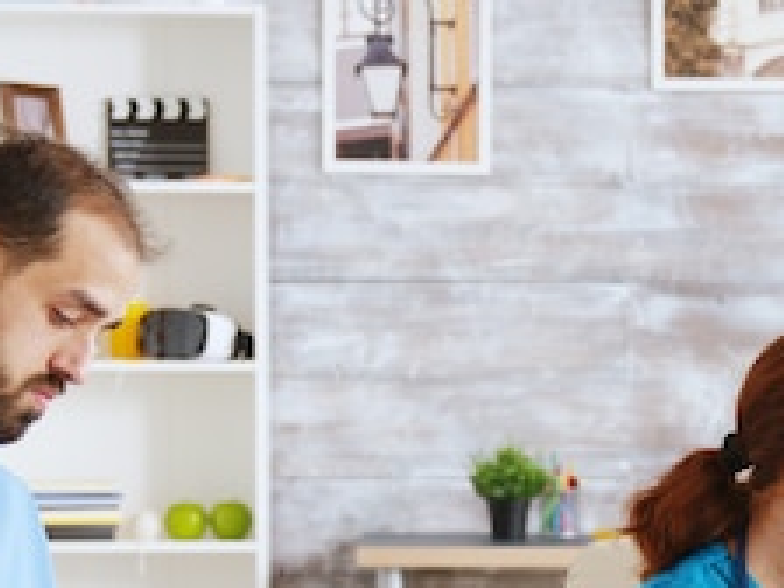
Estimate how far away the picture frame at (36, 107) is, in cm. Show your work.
Edges: (0, 110), (64, 110)
Physical span ~ 13.1 cm
Apparent span = 64 - 0 = 64 px
Focal length ~ 2870 px
Depth = focal length * physical span / apparent span = 2870 * 13.1 / 64 = 587.5 cm
